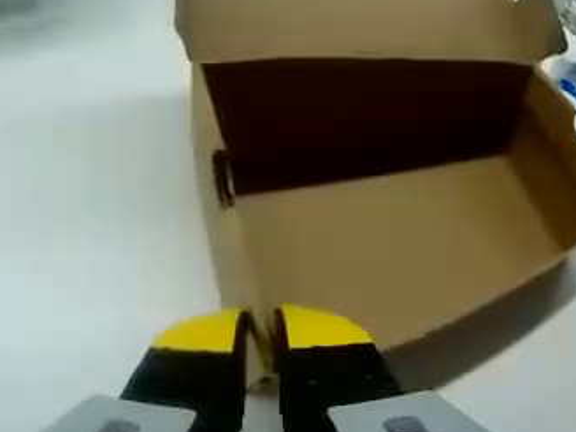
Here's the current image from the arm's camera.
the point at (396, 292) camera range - 8.3 inches
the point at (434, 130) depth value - 10.1 inches
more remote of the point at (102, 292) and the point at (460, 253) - the point at (460, 253)
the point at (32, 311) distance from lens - 6.8 inches
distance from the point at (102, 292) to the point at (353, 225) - 6.1 inches
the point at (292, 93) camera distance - 7.9 inches
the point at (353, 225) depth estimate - 9.0 inches
